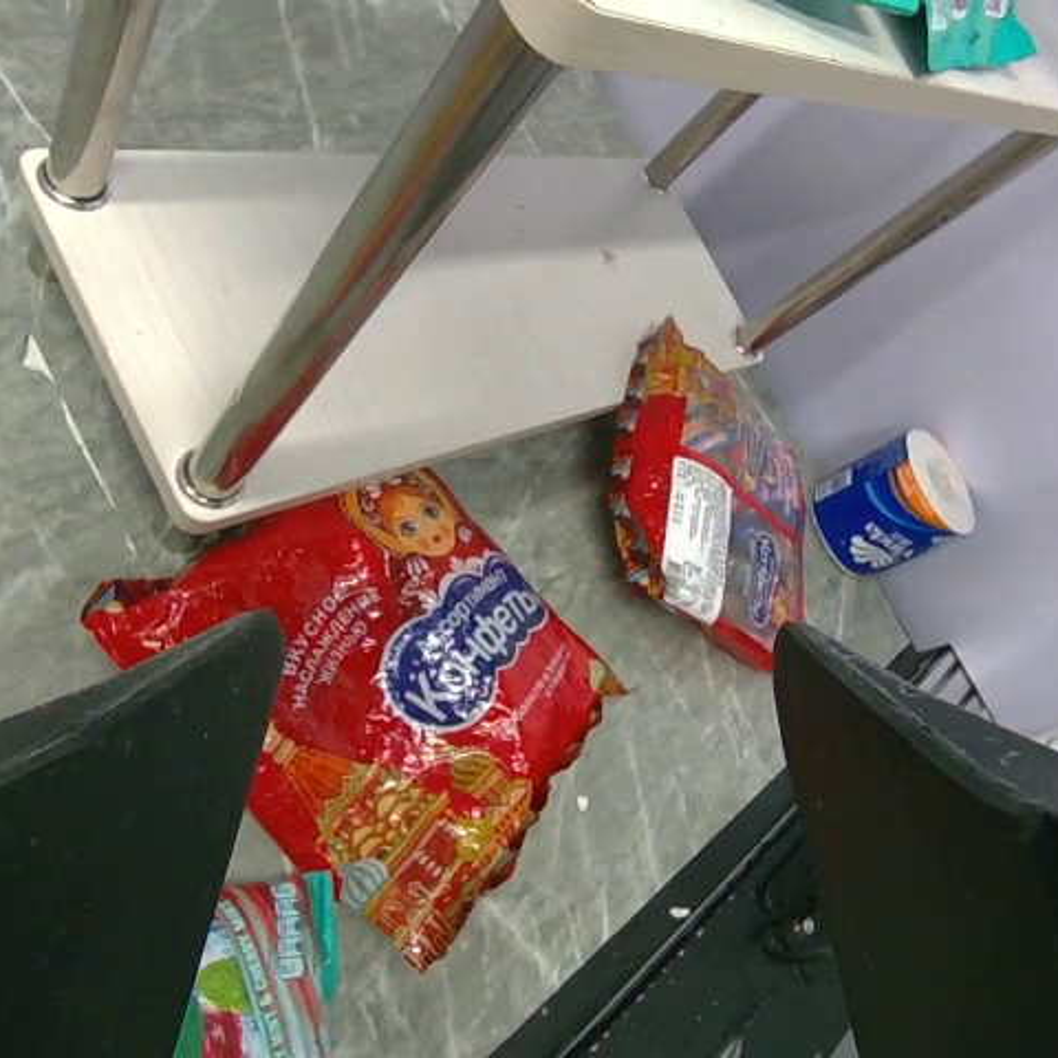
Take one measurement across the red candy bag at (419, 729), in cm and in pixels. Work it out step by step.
True size ≈ 20.6 cm
Edge pixels: (242, 532), (519, 841)
Apparent size = sqrt((519 - 242)^2 + (841 - 532)^2) = 415 px
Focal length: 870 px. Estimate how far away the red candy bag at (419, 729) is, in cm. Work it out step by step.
Depth = focal length * true size / apparent size = 870 * 20.6 / 415 = 43.2 cm
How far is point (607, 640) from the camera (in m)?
0.58
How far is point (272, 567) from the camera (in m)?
0.41
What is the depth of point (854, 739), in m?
0.11
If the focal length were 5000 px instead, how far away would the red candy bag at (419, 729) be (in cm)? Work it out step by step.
Depth = focal length * true size / apparent size = 5000 * 20.6 / 415 = 248.2 cm
